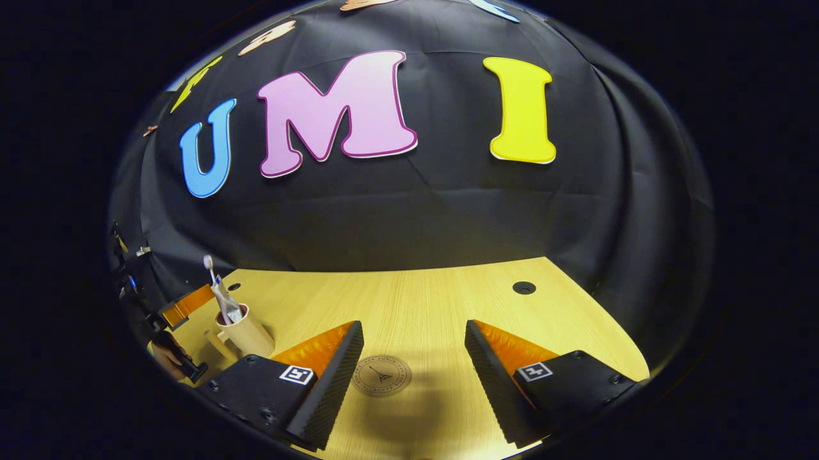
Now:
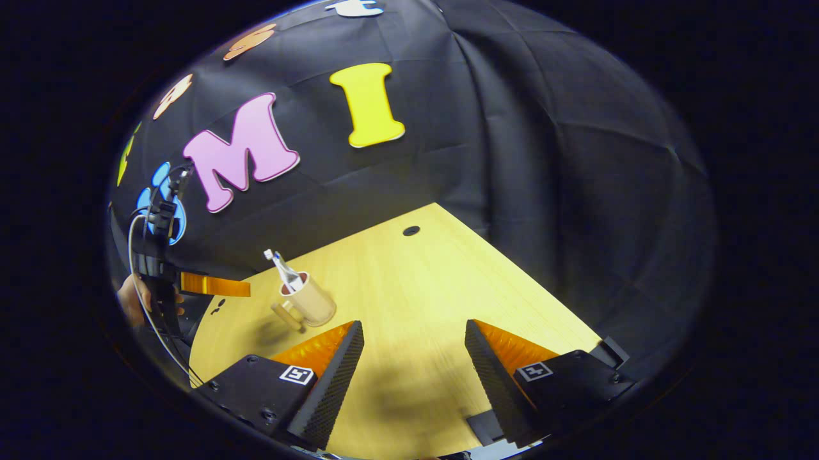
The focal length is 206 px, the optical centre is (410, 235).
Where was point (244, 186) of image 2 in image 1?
[323, 156]
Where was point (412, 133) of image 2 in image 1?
[558, 164]
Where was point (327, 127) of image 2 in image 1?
[466, 116]
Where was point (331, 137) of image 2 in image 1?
[467, 132]
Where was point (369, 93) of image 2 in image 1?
[527, 96]
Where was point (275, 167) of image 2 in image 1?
[378, 143]
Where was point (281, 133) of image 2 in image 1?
[402, 102]
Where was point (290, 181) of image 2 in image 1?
[393, 170]
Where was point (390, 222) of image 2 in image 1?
[492, 267]
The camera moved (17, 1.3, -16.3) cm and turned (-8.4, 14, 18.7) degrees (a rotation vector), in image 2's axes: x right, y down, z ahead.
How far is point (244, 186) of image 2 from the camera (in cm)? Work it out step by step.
Same point in image 1: (323, 156)
Lens distortion: too large to triangulate
Depth by eye ≈ 45.3 cm
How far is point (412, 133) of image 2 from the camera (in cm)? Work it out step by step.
Same point in image 1: (558, 164)
Lens distortion: too large to triangulate
Depth by eye ≈ 55.9 cm
